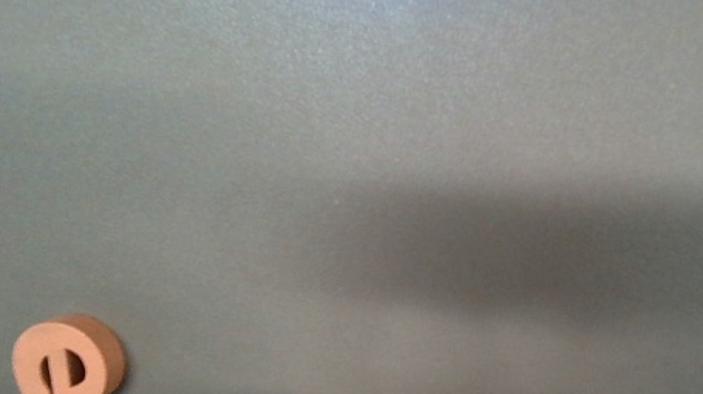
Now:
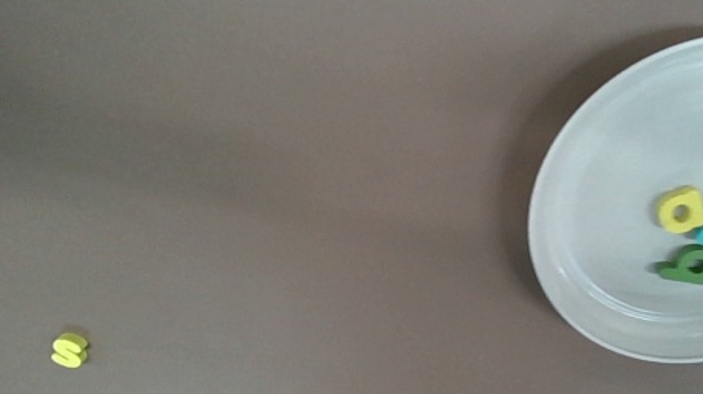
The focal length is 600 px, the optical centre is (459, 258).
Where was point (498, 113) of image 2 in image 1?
out of view
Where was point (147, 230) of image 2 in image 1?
out of view
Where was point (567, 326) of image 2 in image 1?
out of view
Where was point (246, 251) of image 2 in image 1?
out of view
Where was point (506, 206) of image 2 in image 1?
out of view
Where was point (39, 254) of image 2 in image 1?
out of view
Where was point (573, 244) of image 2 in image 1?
out of view
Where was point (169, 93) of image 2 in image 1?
out of view
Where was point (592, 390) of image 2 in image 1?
out of view
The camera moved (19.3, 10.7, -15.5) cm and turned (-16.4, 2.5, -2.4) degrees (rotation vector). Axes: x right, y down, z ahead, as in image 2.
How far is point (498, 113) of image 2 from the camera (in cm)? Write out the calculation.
Same point in image 1: out of view, so can't triangulate
Depth by eye ~ 32.9 cm
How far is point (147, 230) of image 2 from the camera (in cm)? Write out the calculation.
Same point in image 1: out of view, so can't triangulate
Depth by eye ~ 37.2 cm
